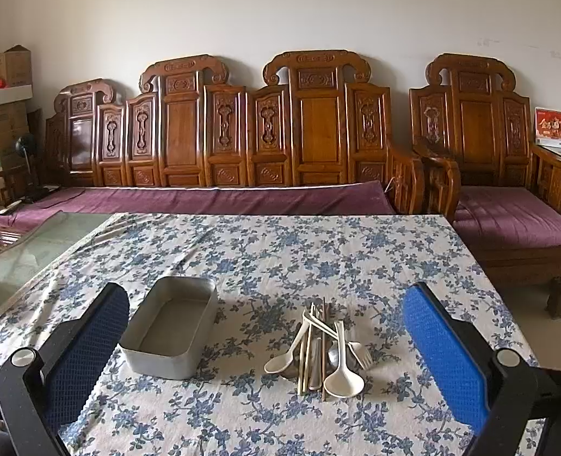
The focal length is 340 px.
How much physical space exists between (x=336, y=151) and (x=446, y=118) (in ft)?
1.90

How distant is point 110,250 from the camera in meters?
0.83

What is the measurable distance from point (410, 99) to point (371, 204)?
594 millimetres

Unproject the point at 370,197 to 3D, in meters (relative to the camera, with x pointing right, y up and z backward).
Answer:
(0.378, 0.124, -1.365)

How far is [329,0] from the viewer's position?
134.4 centimetres

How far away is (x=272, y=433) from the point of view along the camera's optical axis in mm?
372

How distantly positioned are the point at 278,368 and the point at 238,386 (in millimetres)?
67

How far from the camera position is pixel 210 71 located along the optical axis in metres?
1.53

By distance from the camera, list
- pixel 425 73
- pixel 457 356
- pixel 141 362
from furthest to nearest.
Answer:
pixel 425 73
pixel 141 362
pixel 457 356

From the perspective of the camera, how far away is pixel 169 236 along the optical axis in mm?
895

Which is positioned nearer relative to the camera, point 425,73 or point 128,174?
point 425,73

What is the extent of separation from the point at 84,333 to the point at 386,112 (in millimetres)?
1591

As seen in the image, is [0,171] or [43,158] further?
[43,158]

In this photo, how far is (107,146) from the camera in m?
1.72

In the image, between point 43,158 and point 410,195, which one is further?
point 43,158

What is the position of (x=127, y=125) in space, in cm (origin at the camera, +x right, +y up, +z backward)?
(-85.5, 56.0, -167.2)

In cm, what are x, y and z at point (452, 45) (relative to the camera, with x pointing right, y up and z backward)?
(87.8, 88.1, -132.8)

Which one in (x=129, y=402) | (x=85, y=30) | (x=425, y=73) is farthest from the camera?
(x=85, y=30)

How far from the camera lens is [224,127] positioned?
1590 millimetres

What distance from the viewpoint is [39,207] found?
1443 millimetres

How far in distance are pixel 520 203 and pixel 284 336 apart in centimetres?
122.7

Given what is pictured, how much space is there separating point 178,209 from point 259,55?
0.86m

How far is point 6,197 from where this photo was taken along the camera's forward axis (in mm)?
1463
